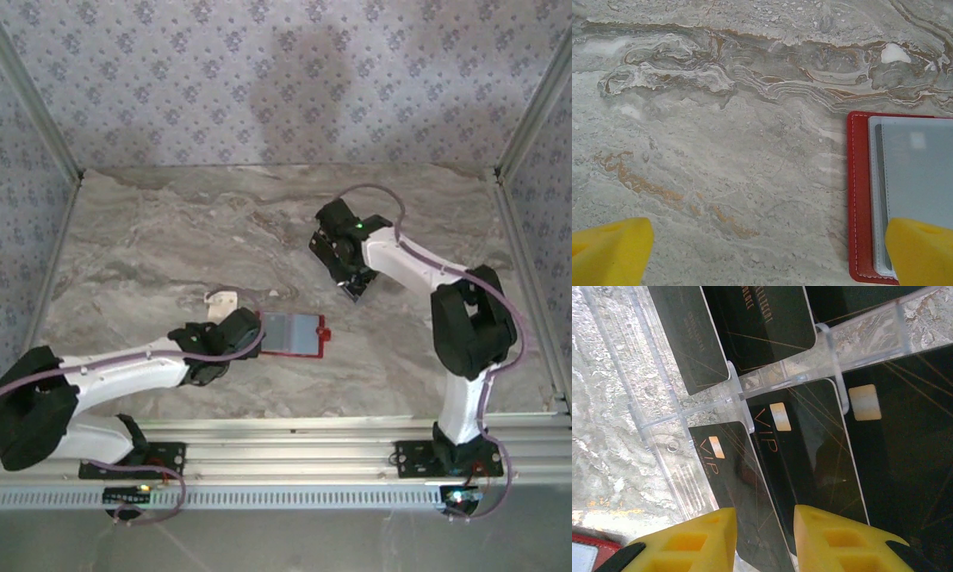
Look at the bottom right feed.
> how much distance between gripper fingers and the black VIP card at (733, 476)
Approximately 2.5 cm
